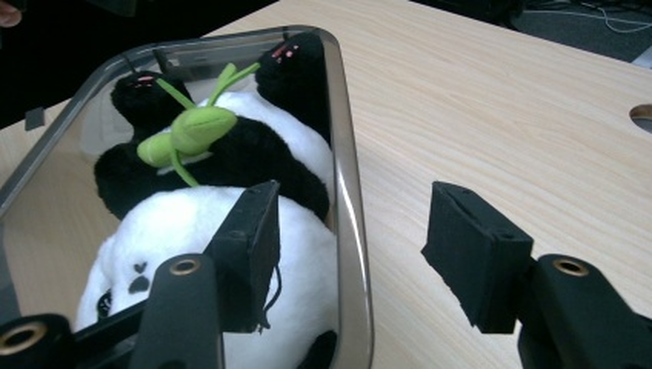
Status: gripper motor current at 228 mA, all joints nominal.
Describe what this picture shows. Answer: A black and white plush panda with a green bamboo sprig lies in a clear plastic bin on a light wooden table, with black gripper fingers in the foreground.
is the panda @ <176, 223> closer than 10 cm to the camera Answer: no
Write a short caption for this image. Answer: A plush panda rests in a see-through bin beneath a robot gripper.
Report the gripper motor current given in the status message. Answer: The gripper motor current is 228 mA.
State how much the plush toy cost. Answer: Can't tell from the photo.
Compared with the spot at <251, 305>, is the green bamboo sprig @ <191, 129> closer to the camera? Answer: no
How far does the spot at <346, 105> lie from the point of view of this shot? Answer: approx. 16.8 cm
